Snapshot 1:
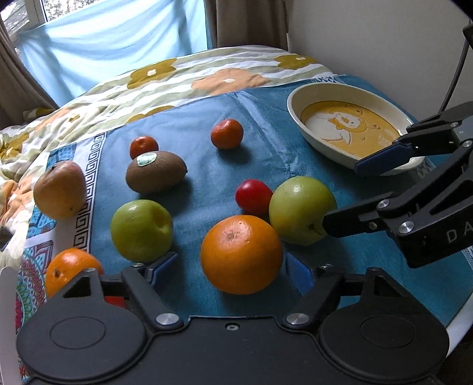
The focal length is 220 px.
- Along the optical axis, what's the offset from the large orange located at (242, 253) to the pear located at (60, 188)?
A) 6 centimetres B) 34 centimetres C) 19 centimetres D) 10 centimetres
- A
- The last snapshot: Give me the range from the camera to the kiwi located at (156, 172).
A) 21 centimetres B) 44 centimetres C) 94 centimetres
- A
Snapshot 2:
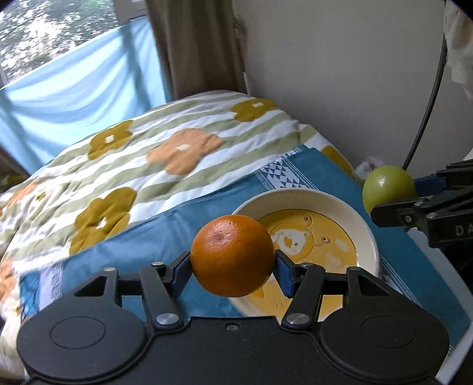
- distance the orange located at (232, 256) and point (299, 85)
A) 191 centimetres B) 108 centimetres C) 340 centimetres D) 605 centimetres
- B
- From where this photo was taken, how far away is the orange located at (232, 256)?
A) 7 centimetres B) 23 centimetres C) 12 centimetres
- C
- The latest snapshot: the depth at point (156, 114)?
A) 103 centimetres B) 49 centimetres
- A
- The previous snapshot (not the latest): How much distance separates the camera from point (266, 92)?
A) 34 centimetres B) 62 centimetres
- A
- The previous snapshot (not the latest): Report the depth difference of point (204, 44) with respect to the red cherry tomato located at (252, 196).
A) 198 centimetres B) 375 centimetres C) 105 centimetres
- C
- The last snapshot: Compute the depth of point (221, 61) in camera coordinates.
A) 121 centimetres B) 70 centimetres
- A
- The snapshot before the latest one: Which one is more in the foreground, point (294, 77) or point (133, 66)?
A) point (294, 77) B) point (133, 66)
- A
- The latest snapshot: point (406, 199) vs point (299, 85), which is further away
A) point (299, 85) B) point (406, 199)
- A
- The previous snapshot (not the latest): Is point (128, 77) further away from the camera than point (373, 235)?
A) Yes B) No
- A
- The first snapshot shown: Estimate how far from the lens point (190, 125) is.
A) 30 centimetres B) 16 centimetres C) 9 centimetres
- A
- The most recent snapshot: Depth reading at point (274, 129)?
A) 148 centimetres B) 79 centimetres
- B
